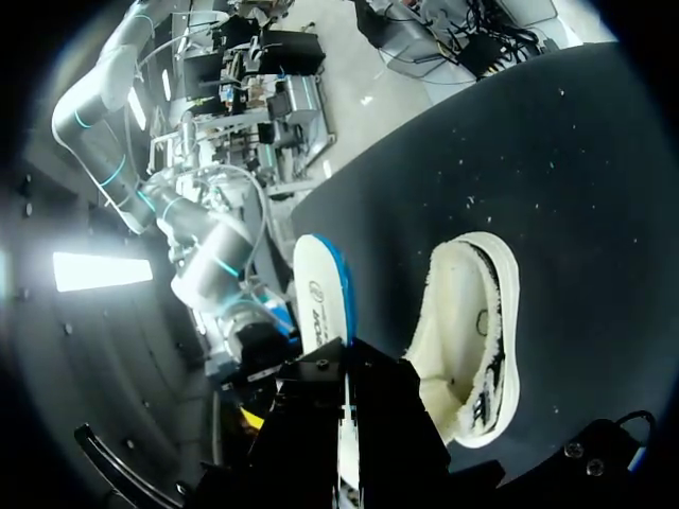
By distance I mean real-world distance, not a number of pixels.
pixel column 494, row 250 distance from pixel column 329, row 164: 72.3 in.
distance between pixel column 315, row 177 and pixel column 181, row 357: 189.5 in.
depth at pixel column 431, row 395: 7.3 in.
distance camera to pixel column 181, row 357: 145.4 in.
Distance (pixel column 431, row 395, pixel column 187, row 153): 72.6 in.
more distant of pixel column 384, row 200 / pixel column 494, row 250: Pixel column 384, row 200.
